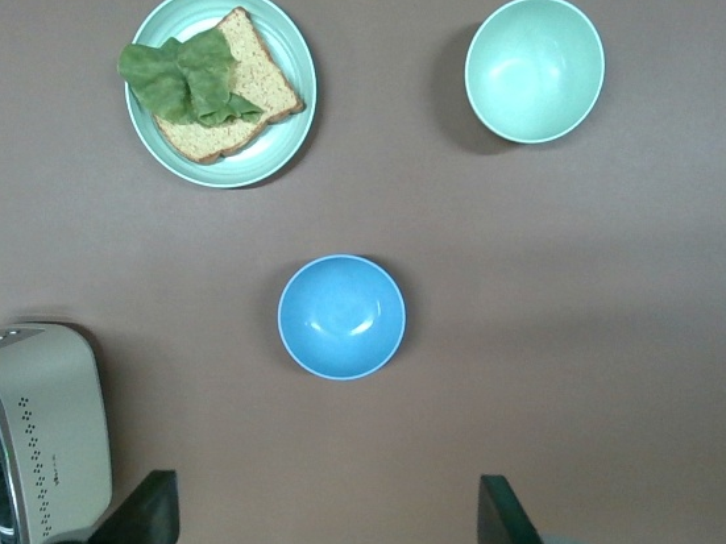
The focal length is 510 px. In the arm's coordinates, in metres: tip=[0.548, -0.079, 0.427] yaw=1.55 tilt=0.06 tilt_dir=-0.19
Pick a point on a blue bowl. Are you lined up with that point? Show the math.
Blue bowl: pixel (340, 307)
Going straight down, the gripper lands at: (356, 308)
Offset right in the picture ≈ -0.018 m
Offset up in the picture ≈ 0.002 m
Picture right, in the arm's axes = (cos(yaw), sin(yaw)) = (cos(1.55), sin(1.55)) = (0.021, 1.000)
Picture up, in the arm's axes = (-sin(yaw), cos(yaw)) = (-1.000, 0.021)
Move = offset right × picture right + offset up × picture up = -0.018 × (0.021, 1.000) + 0.002 × (-1.000, 0.021) = (-0.002, -0.018) m
Goal = tip + move = (0.548, -0.079) + (-0.002, -0.018) = (0.546, -0.097) m
Length of the move = √((-0.002)² + (-0.018)²) = 0.018 m
Lined up (within 0.02 m)? 0.018 < 0.02, so yes
